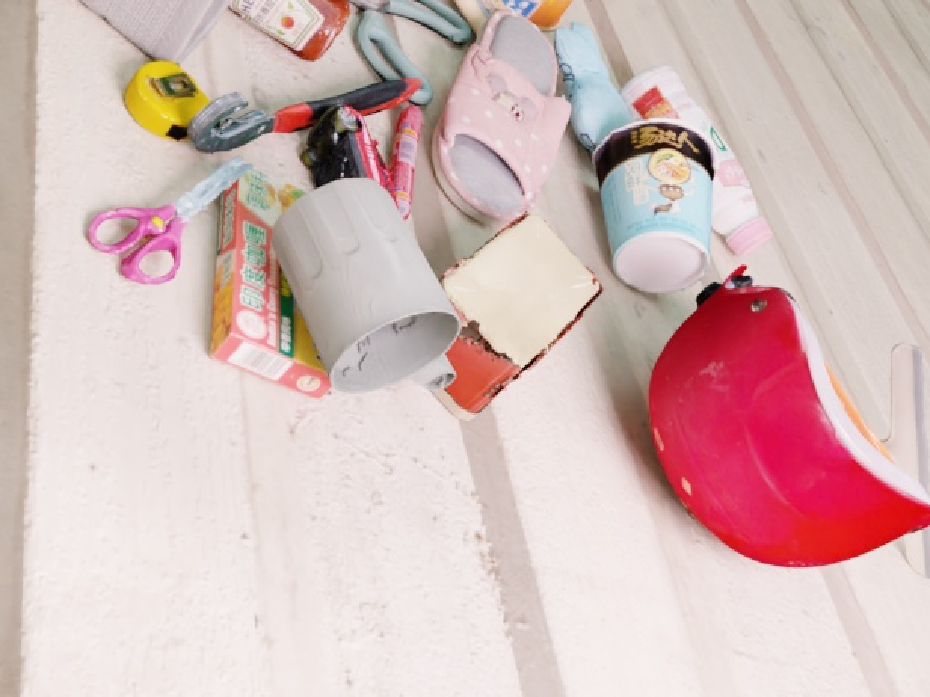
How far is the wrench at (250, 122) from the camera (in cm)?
101.0
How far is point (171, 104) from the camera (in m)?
0.916
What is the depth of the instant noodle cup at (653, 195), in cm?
117.0
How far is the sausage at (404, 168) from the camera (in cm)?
105.8
